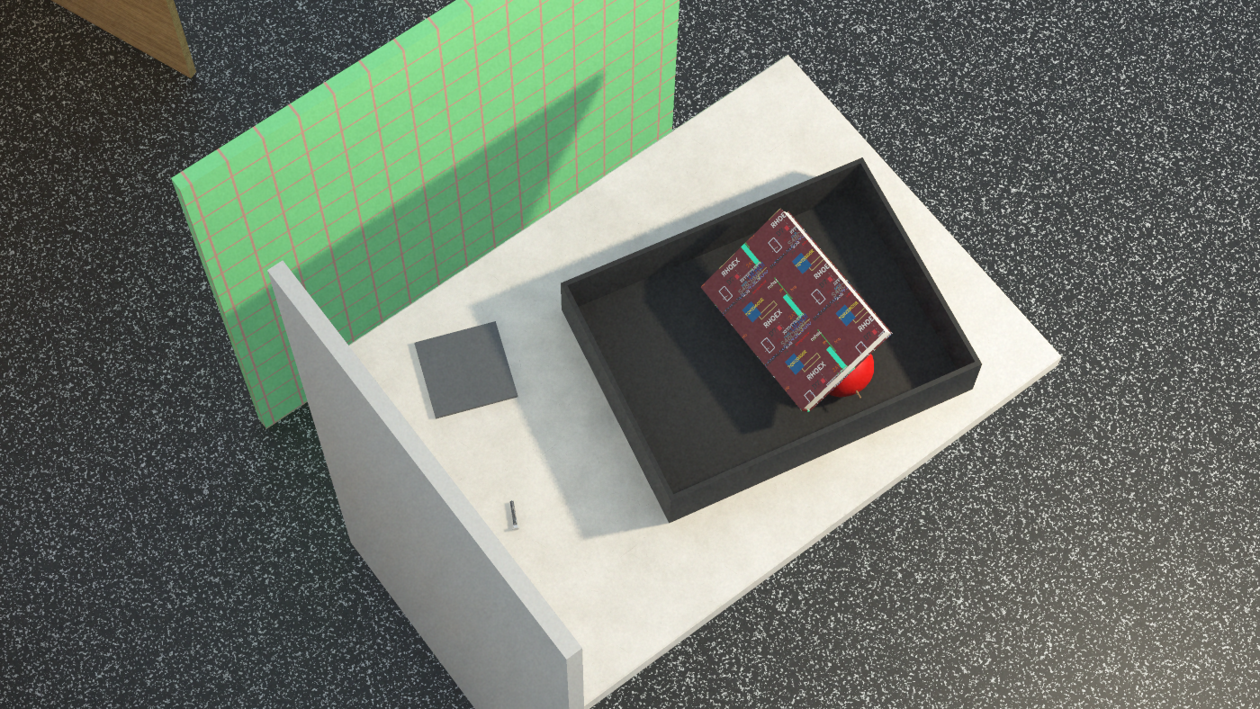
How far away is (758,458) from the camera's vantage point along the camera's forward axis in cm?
260.1

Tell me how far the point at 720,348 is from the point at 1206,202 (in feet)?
3.74

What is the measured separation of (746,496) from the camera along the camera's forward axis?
266.3cm

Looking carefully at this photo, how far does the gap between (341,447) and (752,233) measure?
56.6 centimetres

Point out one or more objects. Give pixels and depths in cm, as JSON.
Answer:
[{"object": "tile", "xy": [465, 370], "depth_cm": 271.7}]

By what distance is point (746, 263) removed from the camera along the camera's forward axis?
2686 mm

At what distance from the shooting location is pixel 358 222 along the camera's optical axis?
303.9cm

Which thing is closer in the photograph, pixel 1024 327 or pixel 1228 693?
pixel 1024 327

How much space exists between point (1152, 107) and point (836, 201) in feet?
3.25

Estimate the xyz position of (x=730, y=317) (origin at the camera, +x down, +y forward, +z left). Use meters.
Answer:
(-0.044, 2.690, -0.118)

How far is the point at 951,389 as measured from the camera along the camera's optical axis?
105.63 inches

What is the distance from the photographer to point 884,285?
2771mm

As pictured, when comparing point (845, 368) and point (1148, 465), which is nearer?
point (845, 368)

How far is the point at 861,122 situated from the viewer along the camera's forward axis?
11.761 ft

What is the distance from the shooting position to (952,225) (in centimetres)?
351.4

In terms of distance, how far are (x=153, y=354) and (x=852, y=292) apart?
1242mm

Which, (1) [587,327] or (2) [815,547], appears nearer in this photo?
(1) [587,327]

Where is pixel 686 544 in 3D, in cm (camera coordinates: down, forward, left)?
(21.9, 263.8, -6.5)
